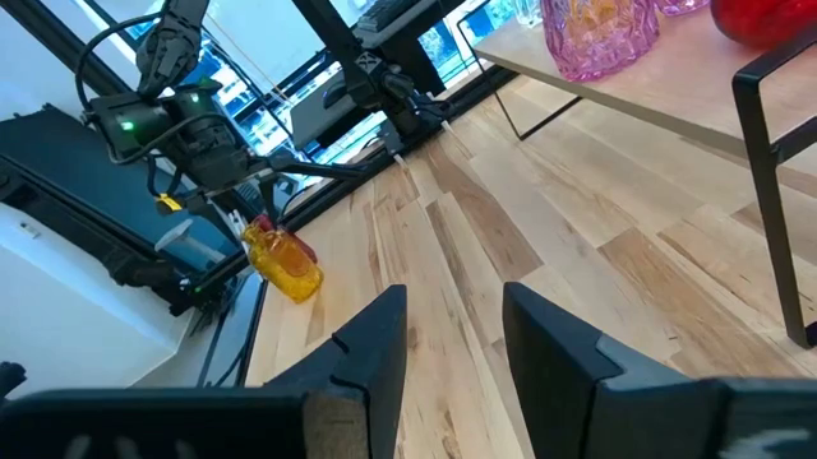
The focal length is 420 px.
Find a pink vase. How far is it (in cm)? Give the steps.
Location: (600, 31)
Edges: (547, 40), (654, 40)
Apparent size = 654 - 547 = 107 px
Physical size ≈ 6.8 cm
Depth = focal length * physical size / apparent size = 420 * 6.8 / 107 = 26.7 cm
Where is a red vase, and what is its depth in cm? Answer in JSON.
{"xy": [758, 23], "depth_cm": 19.6}
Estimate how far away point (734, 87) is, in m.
0.16
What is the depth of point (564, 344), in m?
0.07
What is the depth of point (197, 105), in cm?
50.4
